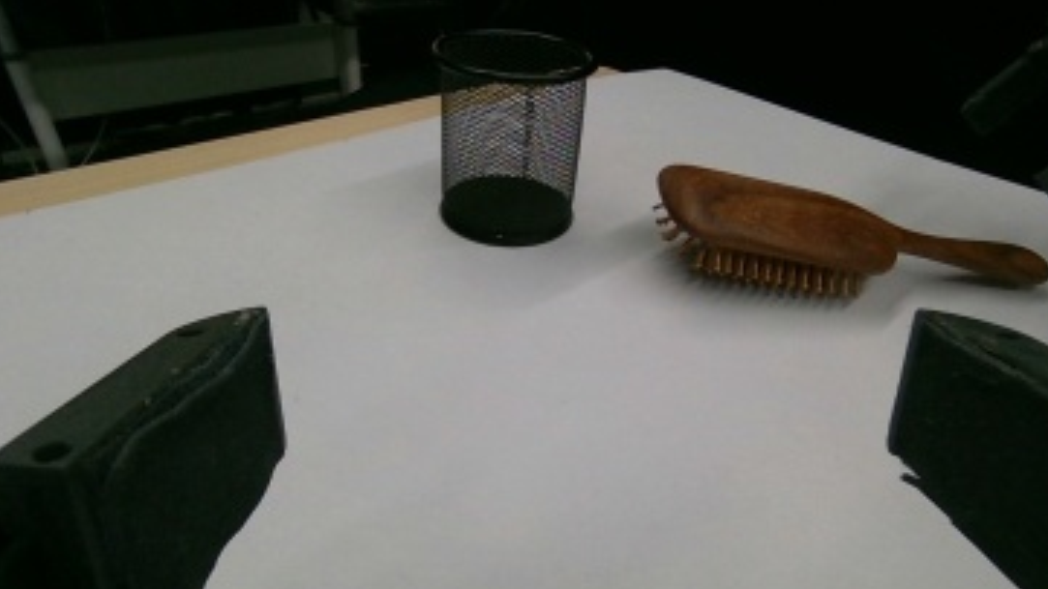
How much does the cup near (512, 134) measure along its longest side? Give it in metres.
0.13
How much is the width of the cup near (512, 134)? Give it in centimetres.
7
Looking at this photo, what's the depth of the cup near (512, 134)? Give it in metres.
0.33
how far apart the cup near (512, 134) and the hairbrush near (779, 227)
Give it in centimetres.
15
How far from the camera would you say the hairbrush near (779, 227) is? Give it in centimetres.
32
